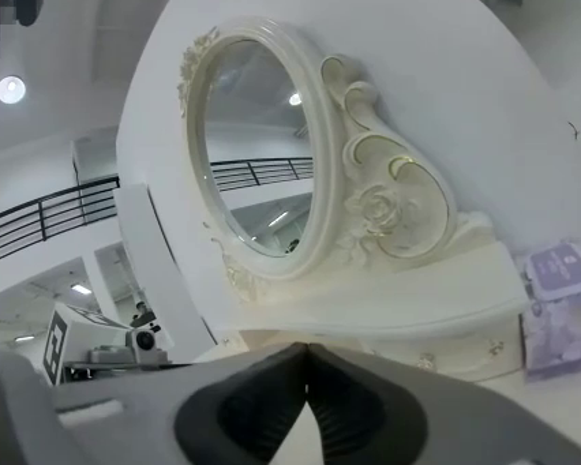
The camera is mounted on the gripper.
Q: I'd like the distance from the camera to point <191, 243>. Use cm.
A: approximately 98.3 cm
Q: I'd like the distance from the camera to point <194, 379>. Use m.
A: approximately 0.059 m
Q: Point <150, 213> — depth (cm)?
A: approximately 137.0 cm
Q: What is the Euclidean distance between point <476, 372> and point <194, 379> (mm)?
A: approximately 233 mm
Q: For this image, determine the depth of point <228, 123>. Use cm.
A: approximately 54.1 cm
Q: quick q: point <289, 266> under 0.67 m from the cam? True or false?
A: true
